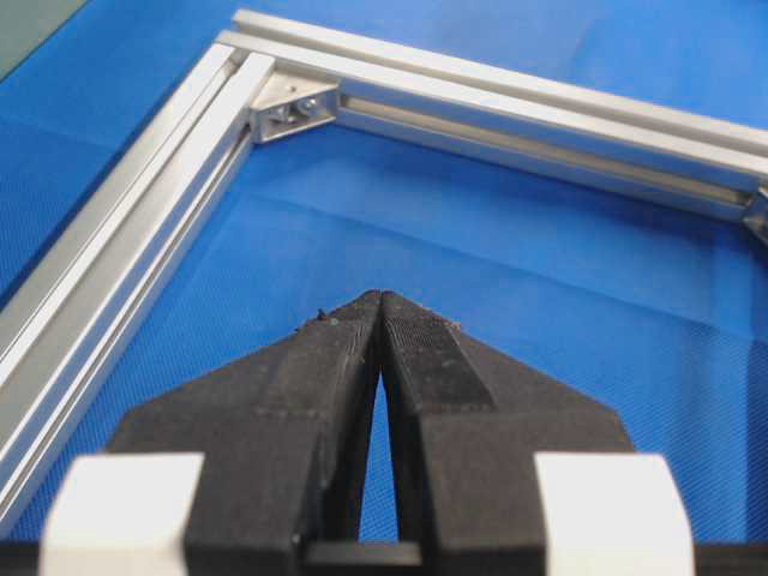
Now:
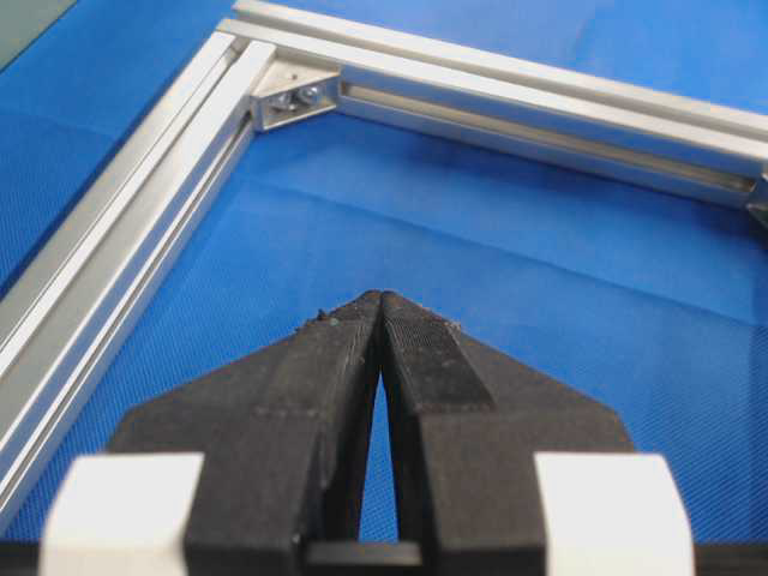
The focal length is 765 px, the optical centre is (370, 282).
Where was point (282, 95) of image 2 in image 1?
[281, 107]
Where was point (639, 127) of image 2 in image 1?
[637, 141]
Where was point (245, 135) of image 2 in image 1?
[244, 146]
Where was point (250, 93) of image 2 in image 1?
[249, 104]
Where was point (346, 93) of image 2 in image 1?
[345, 105]
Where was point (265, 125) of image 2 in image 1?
[264, 137]
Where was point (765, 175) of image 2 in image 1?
[761, 190]
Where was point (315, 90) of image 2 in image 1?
[313, 102]
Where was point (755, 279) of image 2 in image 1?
[752, 292]
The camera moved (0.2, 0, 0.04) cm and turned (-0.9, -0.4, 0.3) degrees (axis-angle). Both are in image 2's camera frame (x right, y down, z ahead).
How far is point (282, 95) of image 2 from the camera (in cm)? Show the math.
In image 1: (281, 107)
Lens distortion: small
Corrected for the turn = (281, 107) rotated by (0.9, 0.4, -0.3) degrees = (285, 95)
Disparity in x = 285 − 282 = 3 px, too small to triangulate
Estimated depth ≈ 32.2 cm
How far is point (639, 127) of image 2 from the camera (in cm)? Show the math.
In image 1: (637, 141)
Lens distortion: small
Corrected for the turn = (637, 141) rotated by (0.9, 0.4, -0.3) degrees = (643, 127)
Disparity in x = 643 − 639 = 4 px, too small to triangulate
Estimated depth ≈ 30.5 cm
